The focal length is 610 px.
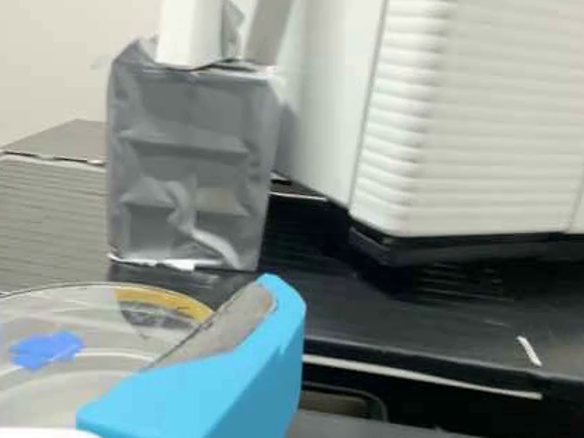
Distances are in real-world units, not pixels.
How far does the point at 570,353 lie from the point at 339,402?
0.371ft

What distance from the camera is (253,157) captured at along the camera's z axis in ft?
1.095

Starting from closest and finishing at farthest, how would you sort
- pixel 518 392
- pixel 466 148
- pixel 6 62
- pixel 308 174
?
pixel 518 392 < pixel 466 148 < pixel 308 174 < pixel 6 62

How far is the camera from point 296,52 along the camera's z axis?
0.389 m

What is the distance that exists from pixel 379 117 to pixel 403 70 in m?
0.027

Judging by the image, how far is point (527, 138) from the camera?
1.083 feet

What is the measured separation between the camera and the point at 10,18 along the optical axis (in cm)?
128.4

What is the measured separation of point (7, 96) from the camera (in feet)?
4.365

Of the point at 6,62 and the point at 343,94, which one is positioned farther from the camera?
the point at 6,62

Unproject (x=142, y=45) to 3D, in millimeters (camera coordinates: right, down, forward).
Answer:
(-77, -89, 314)

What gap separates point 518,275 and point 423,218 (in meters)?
0.112

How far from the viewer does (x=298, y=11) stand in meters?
0.389

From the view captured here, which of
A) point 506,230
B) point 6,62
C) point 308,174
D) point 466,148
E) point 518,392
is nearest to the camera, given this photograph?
point 518,392

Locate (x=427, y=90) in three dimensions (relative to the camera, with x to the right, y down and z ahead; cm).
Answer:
(6.4, -6.1, 29.8)

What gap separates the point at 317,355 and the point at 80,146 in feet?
1.849

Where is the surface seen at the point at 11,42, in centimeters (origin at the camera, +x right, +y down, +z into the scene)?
(-59.8, -37.7, 129.8)

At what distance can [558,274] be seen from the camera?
406 mm

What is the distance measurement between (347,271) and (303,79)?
0.123m

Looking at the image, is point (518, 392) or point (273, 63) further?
point (273, 63)

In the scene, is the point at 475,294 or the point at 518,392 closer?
the point at 518,392

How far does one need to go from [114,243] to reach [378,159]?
0.157m

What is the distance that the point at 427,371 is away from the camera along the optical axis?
28.0 cm

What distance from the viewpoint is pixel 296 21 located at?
0.389m
